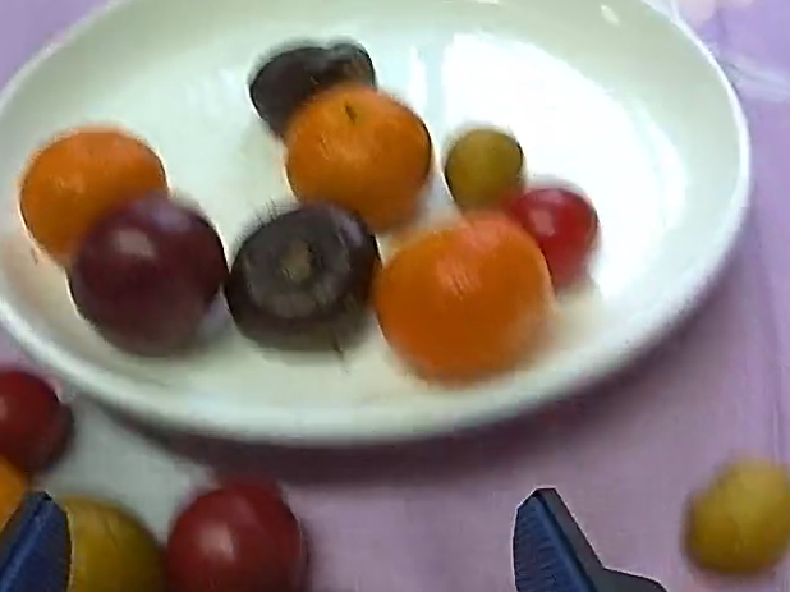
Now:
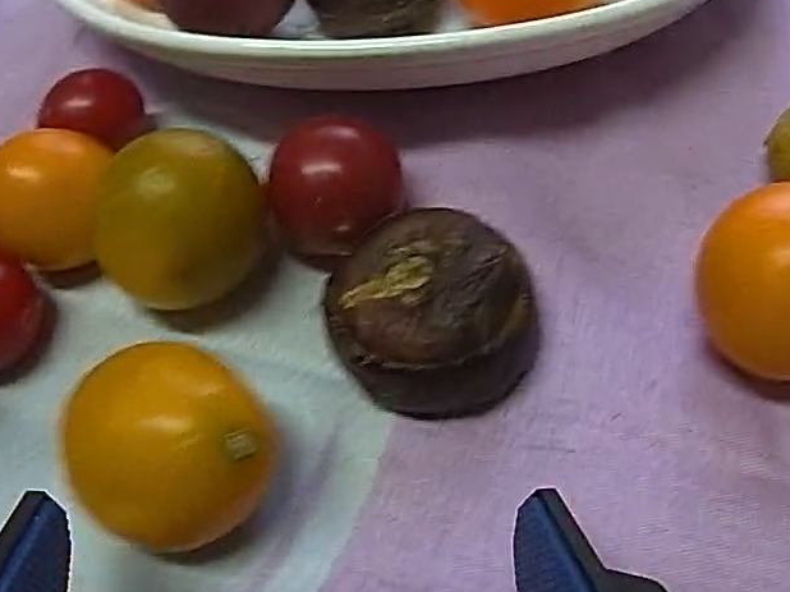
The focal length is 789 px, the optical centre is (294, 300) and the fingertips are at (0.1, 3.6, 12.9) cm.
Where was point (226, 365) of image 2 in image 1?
out of view
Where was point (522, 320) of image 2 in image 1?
out of view
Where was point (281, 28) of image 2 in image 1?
[200, 334]
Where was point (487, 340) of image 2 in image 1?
out of view
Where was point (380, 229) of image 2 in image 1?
out of view
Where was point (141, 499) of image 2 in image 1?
out of view
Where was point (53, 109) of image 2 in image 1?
out of view
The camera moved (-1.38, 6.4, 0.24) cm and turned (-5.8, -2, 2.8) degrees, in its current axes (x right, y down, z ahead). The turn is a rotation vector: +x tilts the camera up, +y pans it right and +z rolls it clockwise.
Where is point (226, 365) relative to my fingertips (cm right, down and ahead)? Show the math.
Same point in image 1: out of view, so can't triangulate
Depth ≈ 14.0 cm
Right of the camera = (x - centre x) · depth / focal length = (226 - 294) · 14.0 / 789 = -1.2 cm
Down from the camera = (y - centre y) · depth / focal length = (365 - 300) · 14.0 / 789 = 1.2 cm
From the fingertips = (right, down, depth) - fingertips = (-1.2, 1.2, 14.0) - (0.1, 3.6, 12.9) = (-1.3, -2.4, 1.1) cm
Between the fingers? no
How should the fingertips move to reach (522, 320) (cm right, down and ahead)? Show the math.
Same point in image 1: out of view, so can't triangulate
Depth ≈ 13.9 cm
Right of the camera = (x - centre x) · depth / focal length = (522 - 294) · 13.9 / 789 = 4.0 cm
Down from the camera = (y - centre y) · depth / focal length = (320 - 300) · 13.9 / 789 = 0.4 cm
From the fingertips = (right, down, depth) - fingertips = (4.0, 0.4, 13.9) - (0.1, 3.6, 12.9) = (3.9, -3.2, 1.0) cm
Between the fingers? no
